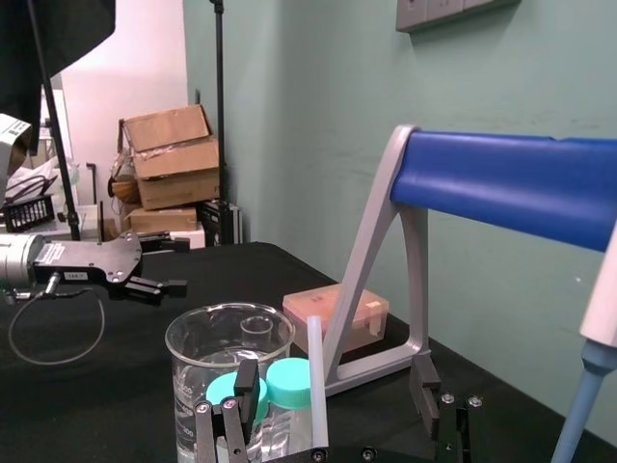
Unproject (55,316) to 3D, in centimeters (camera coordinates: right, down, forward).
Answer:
(-36.0, 11.1, 52.6)

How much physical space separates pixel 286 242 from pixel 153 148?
817 mm

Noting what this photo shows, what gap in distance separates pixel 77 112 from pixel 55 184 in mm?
1305

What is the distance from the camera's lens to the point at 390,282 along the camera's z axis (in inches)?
38.88

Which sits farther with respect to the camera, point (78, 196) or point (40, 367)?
point (78, 196)

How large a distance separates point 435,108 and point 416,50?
14.0cm

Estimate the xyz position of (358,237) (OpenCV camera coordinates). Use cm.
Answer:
(4.6, 0.0, 38.0)

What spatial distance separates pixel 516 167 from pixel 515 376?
1.920 ft

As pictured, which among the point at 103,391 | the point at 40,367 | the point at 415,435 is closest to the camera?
the point at 415,435

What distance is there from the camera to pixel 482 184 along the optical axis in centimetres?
29.0

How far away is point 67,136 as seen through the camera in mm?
2277

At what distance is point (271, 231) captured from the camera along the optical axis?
1609 mm

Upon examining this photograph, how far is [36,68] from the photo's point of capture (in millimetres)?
1075

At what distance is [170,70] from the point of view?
2461 millimetres

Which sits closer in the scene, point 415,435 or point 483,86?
point 415,435

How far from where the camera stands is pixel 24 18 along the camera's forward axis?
102.3cm

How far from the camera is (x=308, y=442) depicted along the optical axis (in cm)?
23.2

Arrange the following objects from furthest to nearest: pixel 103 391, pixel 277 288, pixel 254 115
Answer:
pixel 254 115 → pixel 277 288 → pixel 103 391

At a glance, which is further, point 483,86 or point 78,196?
point 78,196

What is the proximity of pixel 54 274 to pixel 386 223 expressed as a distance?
33.9cm

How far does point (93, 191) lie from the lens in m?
2.43

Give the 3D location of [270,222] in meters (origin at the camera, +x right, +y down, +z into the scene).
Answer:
(-0.177, -0.065, 1.607)

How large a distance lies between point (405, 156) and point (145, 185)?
1.69m
